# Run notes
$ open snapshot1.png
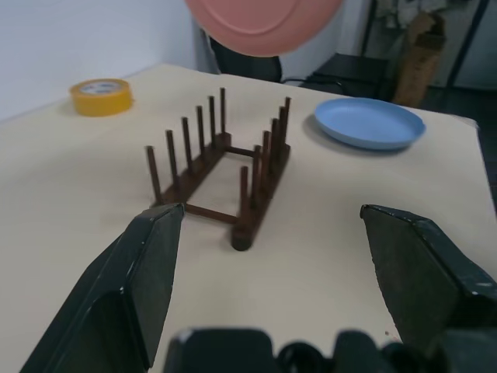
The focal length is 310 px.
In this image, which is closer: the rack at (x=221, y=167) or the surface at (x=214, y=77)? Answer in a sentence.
Between the rack at (x=221, y=167) and the surface at (x=214, y=77), the lens is nearest to the rack at (x=221, y=167).
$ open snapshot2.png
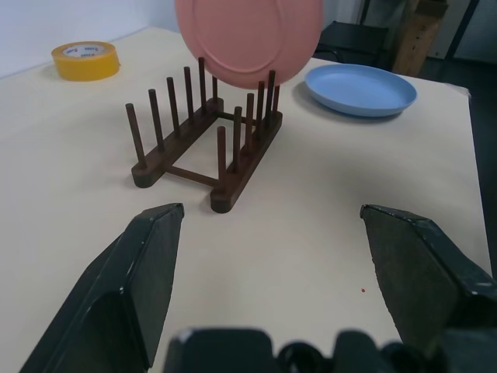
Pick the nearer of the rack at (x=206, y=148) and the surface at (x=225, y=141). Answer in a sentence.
Comparing the rack at (x=206, y=148) and the surface at (x=225, y=141), the smaller distance from the camera belongs to the surface at (x=225, y=141).
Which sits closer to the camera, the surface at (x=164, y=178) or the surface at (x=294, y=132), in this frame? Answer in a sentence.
Weighing the surface at (x=164, y=178) against the surface at (x=294, y=132) for camera distance, the nearer is the surface at (x=164, y=178).
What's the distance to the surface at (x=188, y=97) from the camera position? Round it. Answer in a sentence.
The camera's distance to the surface at (x=188, y=97) comes out to 38 centimeters.
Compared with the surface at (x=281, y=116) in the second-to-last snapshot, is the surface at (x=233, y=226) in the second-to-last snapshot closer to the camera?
yes
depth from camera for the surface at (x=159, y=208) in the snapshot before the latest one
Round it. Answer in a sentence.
The distance from the camera to the surface at (x=159, y=208) in the snapshot before the latest one is 9 centimeters.
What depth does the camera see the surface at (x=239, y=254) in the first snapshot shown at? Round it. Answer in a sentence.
The camera is separated from the surface at (x=239, y=254) in the first snapshot shown by 30 centimeters.
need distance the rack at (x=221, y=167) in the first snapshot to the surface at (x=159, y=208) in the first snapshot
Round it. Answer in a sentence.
The estimated distance from the surface at (x=159, y=208) in the first snapshot to the rack at (x=221, y=167) in the first snapshot is 33 centimeters.
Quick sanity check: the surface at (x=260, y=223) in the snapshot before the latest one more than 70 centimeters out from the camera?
no
